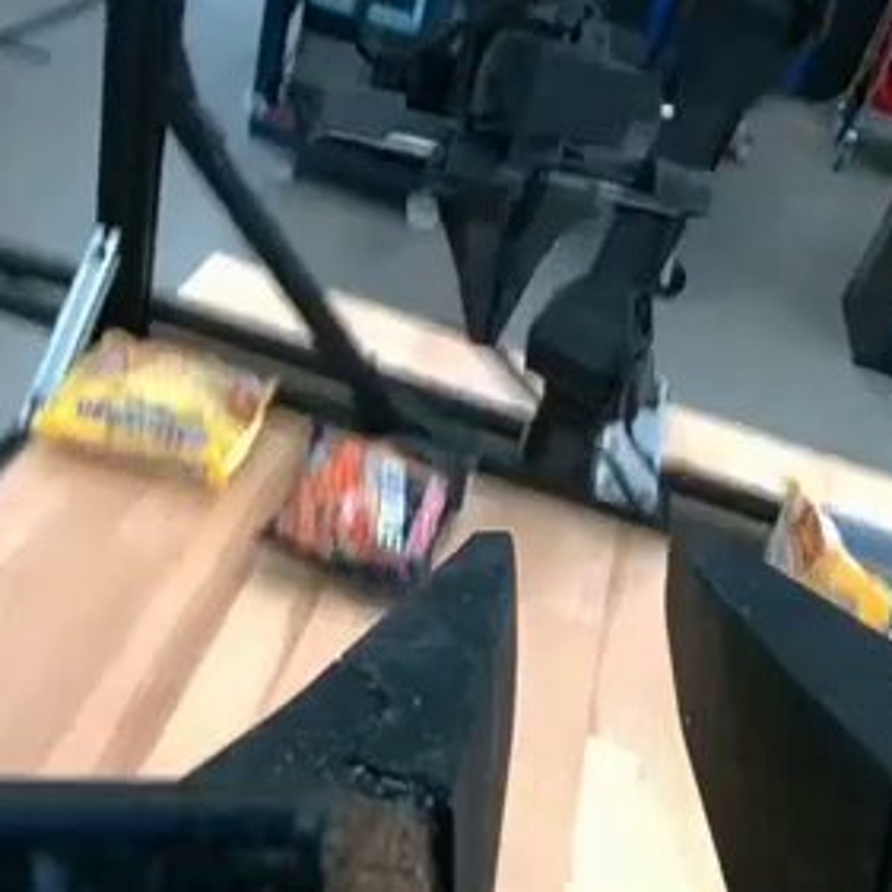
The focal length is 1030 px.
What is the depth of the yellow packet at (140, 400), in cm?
71.6
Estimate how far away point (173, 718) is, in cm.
56.6
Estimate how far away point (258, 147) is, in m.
3.06
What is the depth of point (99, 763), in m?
0.54
